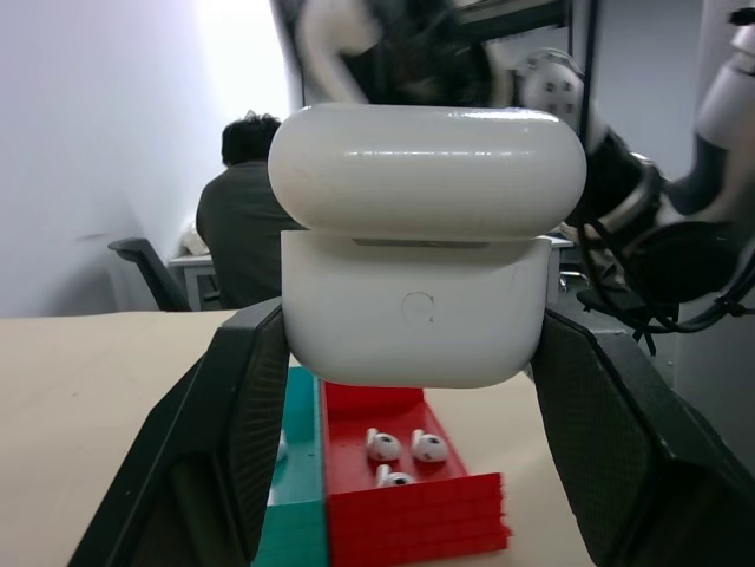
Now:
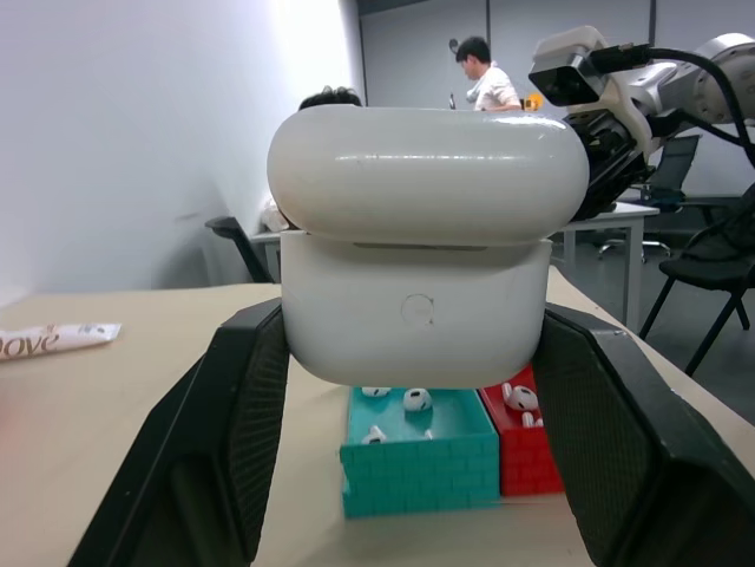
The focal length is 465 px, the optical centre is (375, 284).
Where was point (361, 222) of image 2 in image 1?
moved
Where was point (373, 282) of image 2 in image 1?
moved
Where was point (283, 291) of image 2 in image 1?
moved
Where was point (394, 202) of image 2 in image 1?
moved
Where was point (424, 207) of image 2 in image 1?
moved
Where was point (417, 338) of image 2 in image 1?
moved
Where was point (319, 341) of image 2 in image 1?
moved
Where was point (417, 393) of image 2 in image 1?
hidden
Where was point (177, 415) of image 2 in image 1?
on the gripper
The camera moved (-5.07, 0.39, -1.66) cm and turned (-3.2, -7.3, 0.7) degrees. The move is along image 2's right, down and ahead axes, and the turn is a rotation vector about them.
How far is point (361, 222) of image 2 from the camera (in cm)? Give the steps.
Match in image 1: it moved, so can't triangulate
Depth ≈ 7.6 cm
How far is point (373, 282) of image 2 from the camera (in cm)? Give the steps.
Match in image 1: it moved, so can't triangulate
Depth ≈ 8.5 cm
